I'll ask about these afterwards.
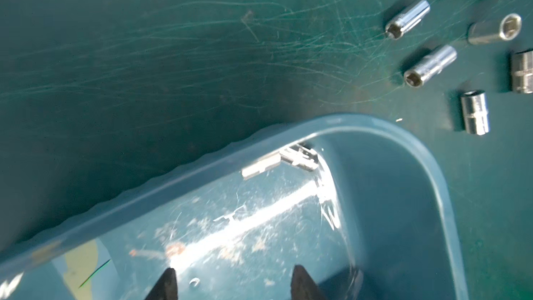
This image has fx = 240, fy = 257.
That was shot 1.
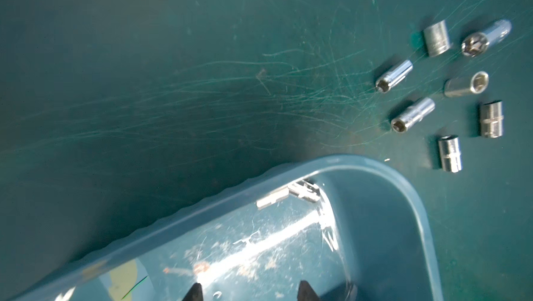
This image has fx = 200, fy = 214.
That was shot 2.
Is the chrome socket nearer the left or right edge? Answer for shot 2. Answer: right
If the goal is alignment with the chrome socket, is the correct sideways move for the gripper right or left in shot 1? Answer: right
